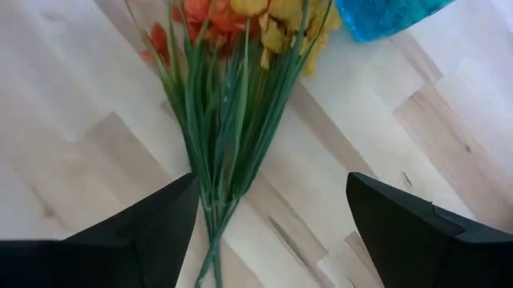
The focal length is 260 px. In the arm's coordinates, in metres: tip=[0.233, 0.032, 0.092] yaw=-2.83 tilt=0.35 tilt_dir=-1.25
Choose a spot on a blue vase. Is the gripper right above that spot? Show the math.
Blue vase: at (377, 18)
Going straight down, the gripper lands at: (268, 162)
Offset right in the image ≈ 0.068 m
Offset up in the image ≈ 0.097 m
Image right, in the arm's axes = (cos(yaw), sin(yaw)) = (cos(-2.83), sin(-2.83)) = (-0.952, -0.307)
Image up, in the arm's axes = (-sin(yaw), cos(yaw)) = (0.307, -0.952)
Move = offset right · image right + offset up · image up = 0.068 · (-0.952, -0.307) + 0.097 · (0.307, -0.952) = (-0.035, -0.113) m
Goal = tip + move = (0.233, 0.032) + (-0.035, -0.113) = (0.198, -0.081) m
Distance to move = √((-0.035)² + (-0.113)²) = 0.118 m
Lined up (within 0.02 m)? 0.118 ≥ 0.02, so no
